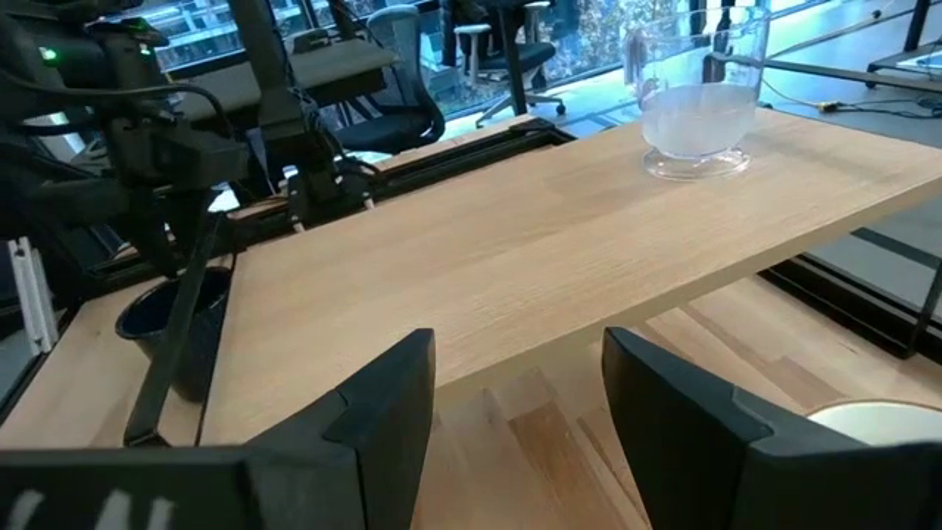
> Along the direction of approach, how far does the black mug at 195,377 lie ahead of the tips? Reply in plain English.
97 millimetres along the approach axis.
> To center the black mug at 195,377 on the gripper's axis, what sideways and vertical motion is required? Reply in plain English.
Adjust 147 millimetres to the left and 74 millimetres down.
